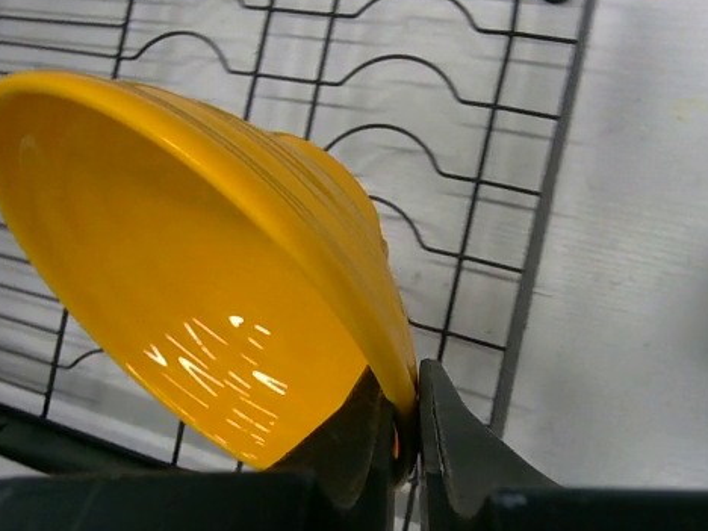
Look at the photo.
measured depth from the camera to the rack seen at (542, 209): 277 mm
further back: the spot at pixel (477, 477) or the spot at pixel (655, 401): the spot at pixel (655, 401)
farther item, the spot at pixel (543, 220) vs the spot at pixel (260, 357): the spot at pixel (543, 220)
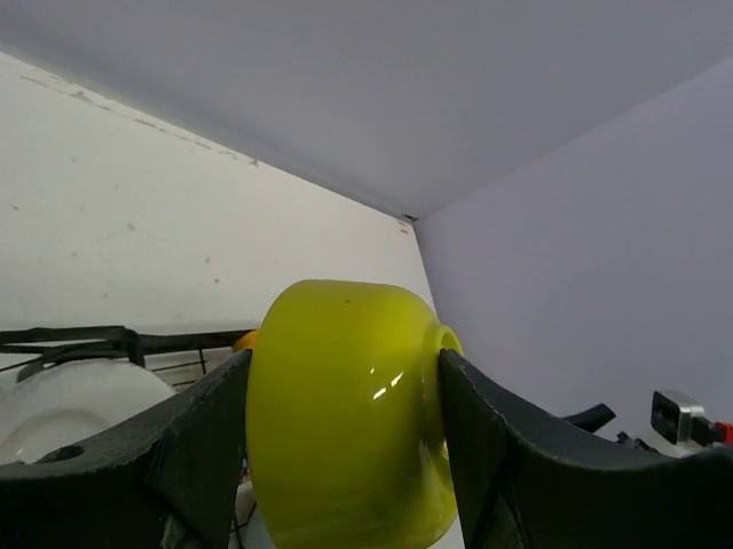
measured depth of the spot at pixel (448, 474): 137 mm
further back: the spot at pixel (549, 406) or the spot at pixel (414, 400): the spot at pixel (549, 406)
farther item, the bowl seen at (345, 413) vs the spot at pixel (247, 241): the spot at pixel (247, 241)
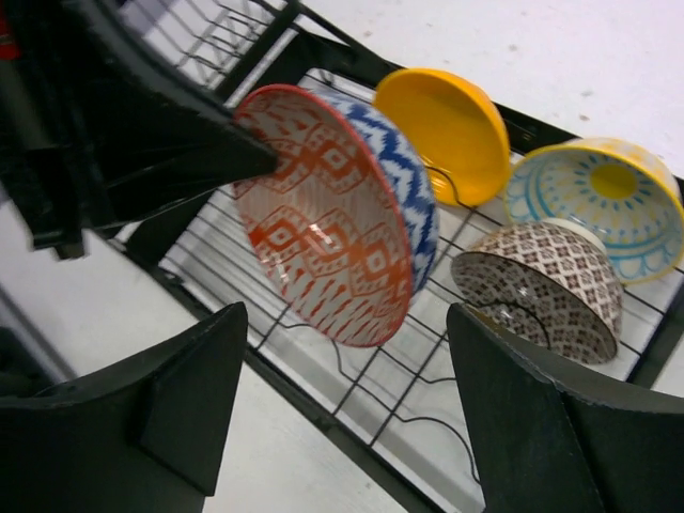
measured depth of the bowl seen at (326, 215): 230 mm
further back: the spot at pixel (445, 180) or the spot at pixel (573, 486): the spot at pixel (445, 180)
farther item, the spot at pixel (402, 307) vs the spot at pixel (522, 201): the spot at pixel (522, 201)
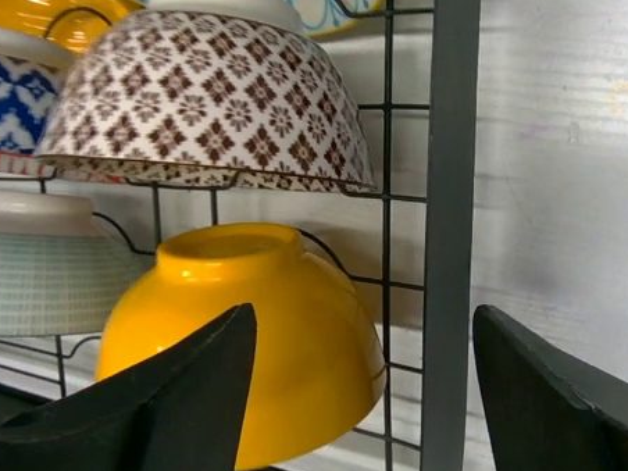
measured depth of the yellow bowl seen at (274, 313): 177 mm
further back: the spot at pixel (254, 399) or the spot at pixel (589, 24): the spot at pixel (589, 24)
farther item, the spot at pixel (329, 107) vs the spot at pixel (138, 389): the spot at pixel (329, 107)
